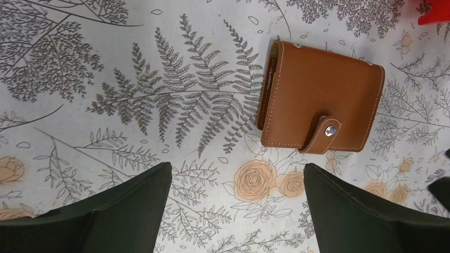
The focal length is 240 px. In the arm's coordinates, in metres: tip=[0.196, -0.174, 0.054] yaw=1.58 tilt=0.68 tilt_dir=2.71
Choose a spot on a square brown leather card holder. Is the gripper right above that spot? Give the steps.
Square brown leather card holder: at (322, 89)
Going straight down, the gripper lands at: (218, 144)
Offset right in the picture: about 0.082 m
Offset up in the picture: about 0.043 m
Picture right, in the arm's axes = (cos(yaw), sin(yaw)) = (cos(1.58), sin(1.58)) = (-0.009, 1.000)
Picture up, in the arm's axes = (-sin(yaw), cos(yaw)) = (-1.000, -0.009)
Move = offset right * picture right + offset up * picture up = 0.082 * (-0.009, 1.000) + 0.043 * (-1.000, -0.009) = (-0.044, 0.082) m
New position = tip + move = (0.196, -0.174) + (-0.044, 0.082) = (0.152, -0.092) m
Distance to move = sqrt((-0.044)^2 + 0.082^2) = 0.093 m
Lined up (within 0.02 m)? 0.093 >= 0.02, so no
